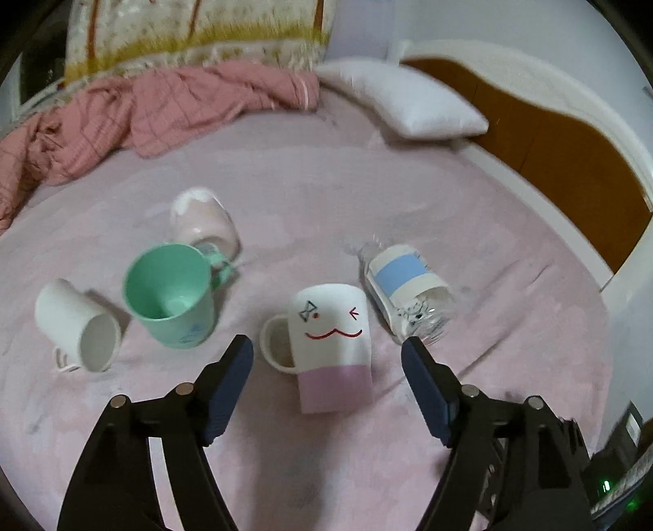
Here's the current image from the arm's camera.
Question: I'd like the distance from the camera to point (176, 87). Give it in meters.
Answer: It's 0.565 m away.

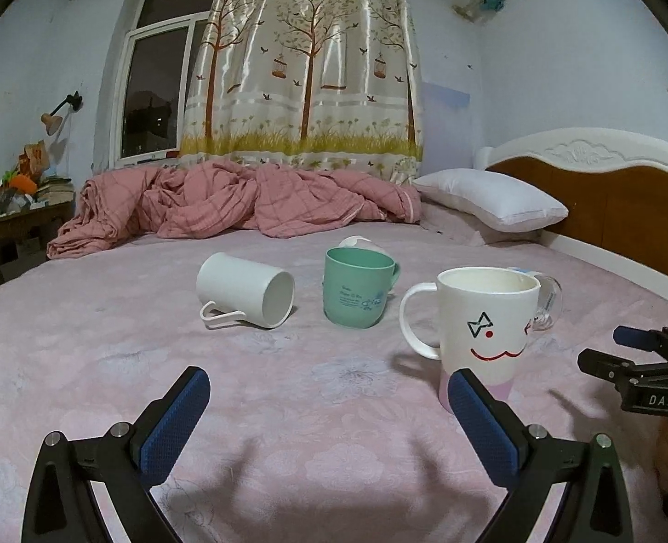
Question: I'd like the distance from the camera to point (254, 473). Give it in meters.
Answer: It's 0.133 m away.

